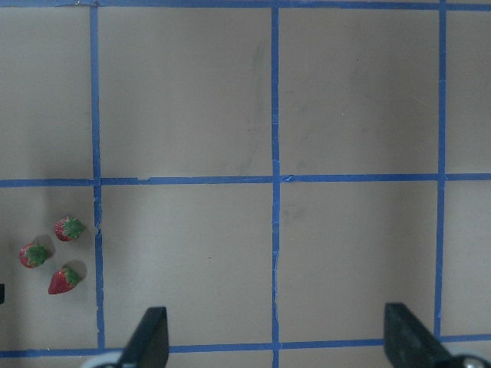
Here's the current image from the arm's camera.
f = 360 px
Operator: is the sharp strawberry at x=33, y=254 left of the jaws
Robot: yes
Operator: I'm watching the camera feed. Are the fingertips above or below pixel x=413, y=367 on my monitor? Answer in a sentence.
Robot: In the frame, the fingertips are above pixel x=413, y=367.
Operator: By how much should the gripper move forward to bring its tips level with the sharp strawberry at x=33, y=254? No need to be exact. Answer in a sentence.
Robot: Looking down the gripper's axis, the fingertips are behind the sharp strawberry at x=33, y=254 by 29 cm.
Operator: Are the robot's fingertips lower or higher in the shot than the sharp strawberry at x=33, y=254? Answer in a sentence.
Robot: The robot's fingertips are lower in the shot.
